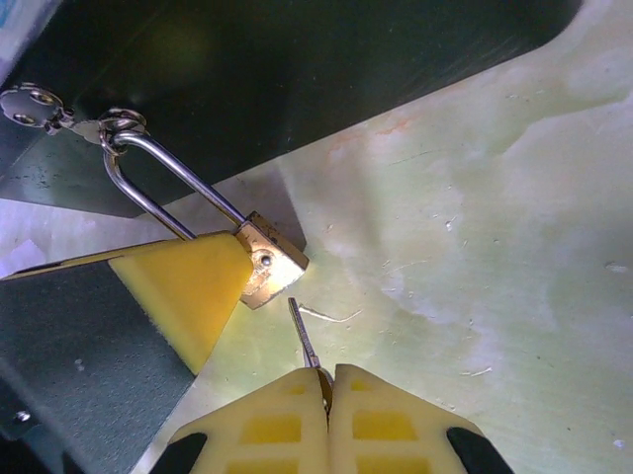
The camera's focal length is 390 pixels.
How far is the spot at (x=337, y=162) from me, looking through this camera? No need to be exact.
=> About 0.13 m.
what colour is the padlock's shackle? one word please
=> silver
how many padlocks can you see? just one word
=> one
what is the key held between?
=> the key is held between the two yellow gripper fingers at the bottom.
